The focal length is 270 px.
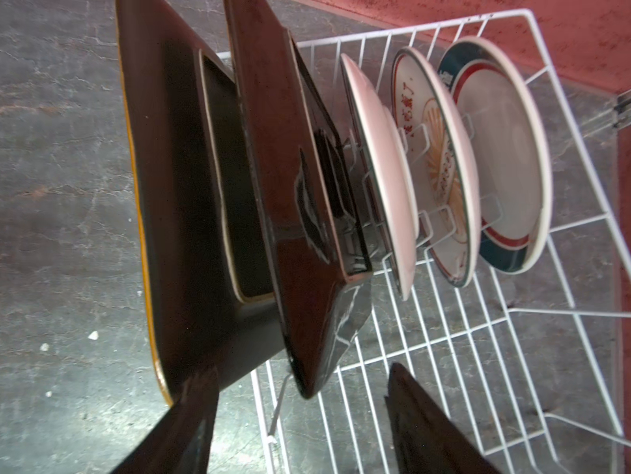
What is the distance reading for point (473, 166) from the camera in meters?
0.171

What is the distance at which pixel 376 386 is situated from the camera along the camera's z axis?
30.5 centimetres

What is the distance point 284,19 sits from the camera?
1.223ft

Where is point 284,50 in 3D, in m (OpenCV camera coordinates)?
(-0.016, -0.090, 0.135)

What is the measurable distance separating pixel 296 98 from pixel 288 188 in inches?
2.00

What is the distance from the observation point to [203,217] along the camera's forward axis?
0.394 feet

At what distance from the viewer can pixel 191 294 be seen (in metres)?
0.108

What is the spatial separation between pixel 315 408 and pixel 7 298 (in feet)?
1.146

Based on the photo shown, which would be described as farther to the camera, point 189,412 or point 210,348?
point 210,348

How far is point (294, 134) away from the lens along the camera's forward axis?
4.84 inches

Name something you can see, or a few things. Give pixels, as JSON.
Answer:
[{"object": "white wire dish rack", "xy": [499, 328]}]

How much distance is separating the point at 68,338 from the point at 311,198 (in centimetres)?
32.3

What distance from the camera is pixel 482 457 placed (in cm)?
6.0

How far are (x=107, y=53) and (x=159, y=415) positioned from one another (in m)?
0.418

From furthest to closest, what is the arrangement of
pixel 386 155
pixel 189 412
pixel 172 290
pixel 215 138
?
pixel 386 155
pixel 215 138
pixel 172 290
pixel 189 412

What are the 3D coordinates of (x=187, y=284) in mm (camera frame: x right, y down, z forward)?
(-53, 18, 107)

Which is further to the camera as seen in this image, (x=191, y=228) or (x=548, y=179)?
(x=548, y=179)

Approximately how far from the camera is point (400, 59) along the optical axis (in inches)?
8.90
